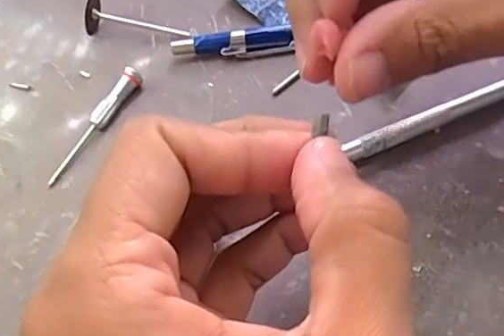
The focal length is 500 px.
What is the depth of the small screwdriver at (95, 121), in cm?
20.7
